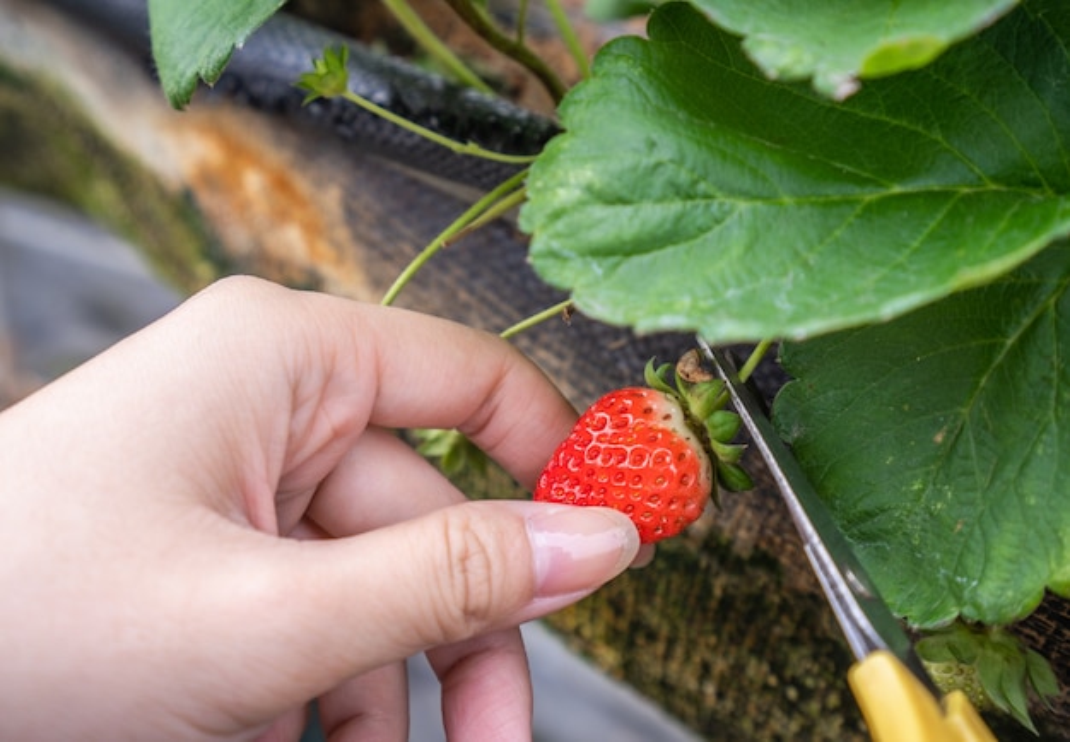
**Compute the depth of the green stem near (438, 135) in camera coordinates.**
Depth: 38.2 centimeters.

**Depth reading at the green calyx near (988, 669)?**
Looks like 32.3 centimeters.

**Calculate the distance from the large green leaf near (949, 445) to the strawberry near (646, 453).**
Best guess: 5.3 centimeters.

